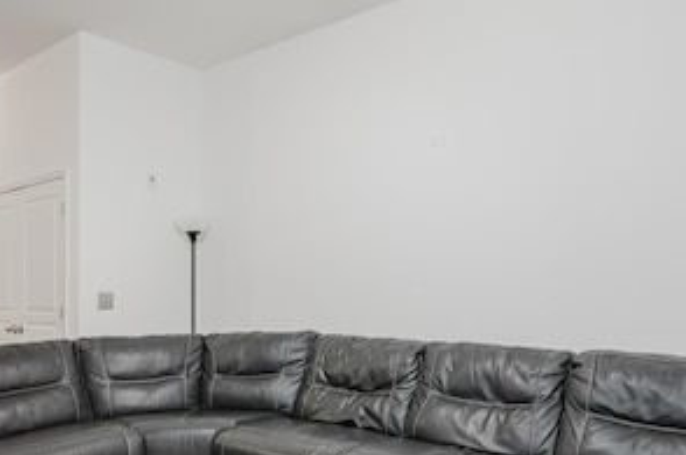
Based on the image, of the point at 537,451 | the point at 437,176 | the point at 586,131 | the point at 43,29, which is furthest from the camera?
the point at 43,29

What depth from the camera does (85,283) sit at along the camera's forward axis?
4072 mm

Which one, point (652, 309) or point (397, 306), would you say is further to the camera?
point (397, 306)

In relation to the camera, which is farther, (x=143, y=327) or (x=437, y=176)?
(x=143, y=327)

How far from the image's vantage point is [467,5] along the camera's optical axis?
3.51 meters

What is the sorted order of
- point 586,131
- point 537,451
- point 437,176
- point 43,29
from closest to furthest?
point 537,451
point 586,131
point 437,176
point 43,29

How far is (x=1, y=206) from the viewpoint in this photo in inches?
193

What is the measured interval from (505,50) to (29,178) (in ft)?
11.7

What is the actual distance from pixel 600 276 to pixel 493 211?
2.25 feet

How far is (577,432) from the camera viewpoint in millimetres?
2387

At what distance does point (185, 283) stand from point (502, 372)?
2881 mm

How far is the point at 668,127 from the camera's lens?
2767 mm

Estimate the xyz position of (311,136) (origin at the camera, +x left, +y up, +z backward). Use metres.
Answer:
(0.22, 0.60, -4.21)

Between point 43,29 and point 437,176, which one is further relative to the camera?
point 43,29

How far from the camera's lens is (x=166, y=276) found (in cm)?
460

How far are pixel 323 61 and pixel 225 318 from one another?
2.05 m

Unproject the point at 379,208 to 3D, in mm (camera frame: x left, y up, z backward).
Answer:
(-236, 94, -3788)

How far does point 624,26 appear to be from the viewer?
295 centimetres

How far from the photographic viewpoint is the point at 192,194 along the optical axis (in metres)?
4.87

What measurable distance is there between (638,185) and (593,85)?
562mm

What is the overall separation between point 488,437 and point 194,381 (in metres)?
2.03

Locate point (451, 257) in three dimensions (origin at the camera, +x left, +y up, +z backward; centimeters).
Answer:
(-64, -20, -341)

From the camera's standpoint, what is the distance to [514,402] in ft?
8.67
